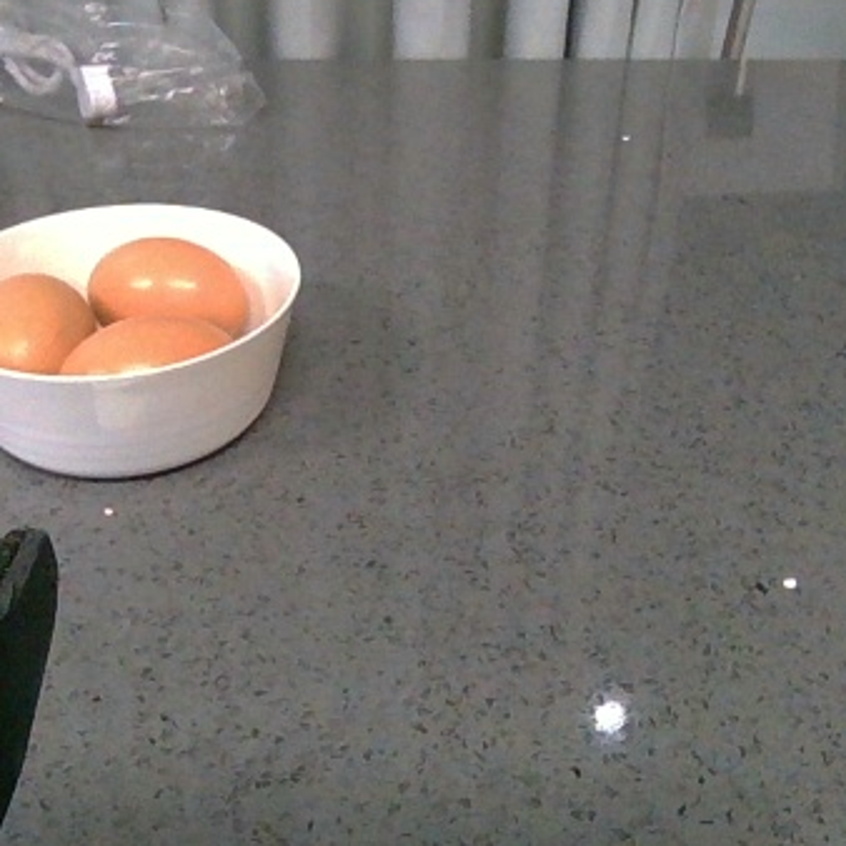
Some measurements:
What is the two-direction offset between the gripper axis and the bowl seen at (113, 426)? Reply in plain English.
It's 8.0 centimetres left and 9.7 centimetres down in the gripper's frame.
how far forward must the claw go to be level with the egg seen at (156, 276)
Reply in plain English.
23.2 centimetres in the pointing direction.
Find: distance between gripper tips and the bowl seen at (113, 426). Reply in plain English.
Close to 20.5 centimetres.
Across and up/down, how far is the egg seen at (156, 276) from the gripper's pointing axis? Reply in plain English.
To line the gripper up with the egg seen at (156, 276) in its own frame, it should move 7.9 centimetres left and 8.3 centimetres down.
